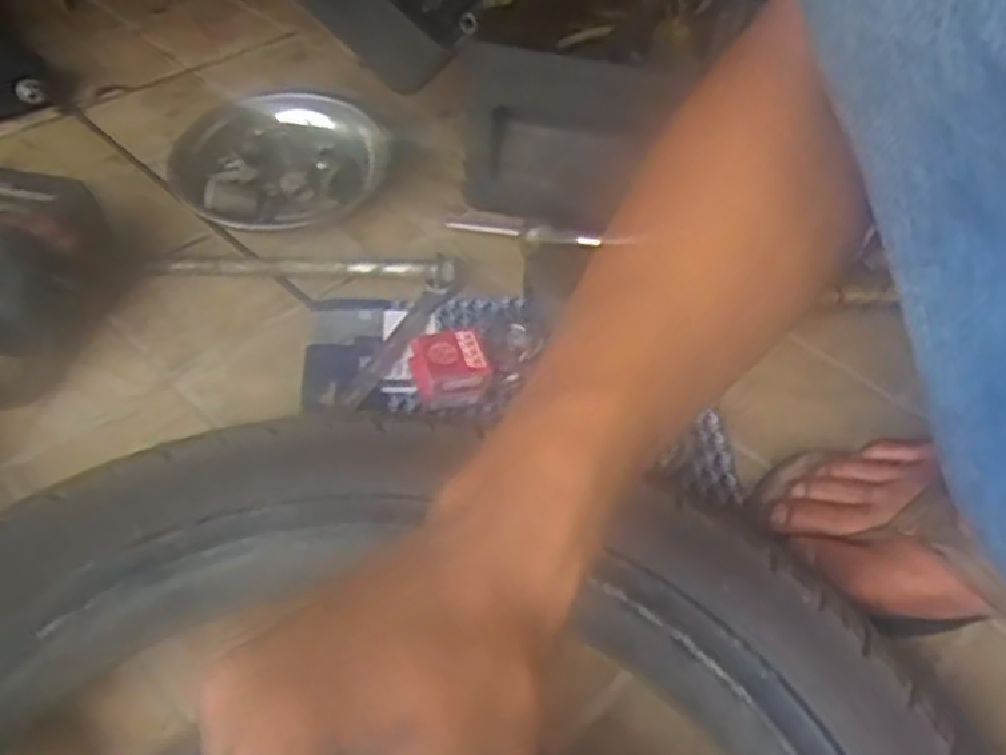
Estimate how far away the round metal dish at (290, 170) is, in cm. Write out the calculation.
Edge pixels: (166, 170), (389, 155)
True span ≈ 15.3 cm
Span in the image = √((389 - 166)² + (170 - 155)²) = 224 px
Focal length ≈ 940 px
Depth = focal length × true span / span in the image = 940 × 15.3 / 224 = 64.2 cm
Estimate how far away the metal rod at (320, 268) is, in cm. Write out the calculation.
Edge pixels: (149, 272), (458, 272)
True span ≈ 19.7 cm
Span in the image = 458 - 149 = 309 px
Depth = focal length × true span / span in the image = 940 × 19.7 / 309 = 59.9 cm
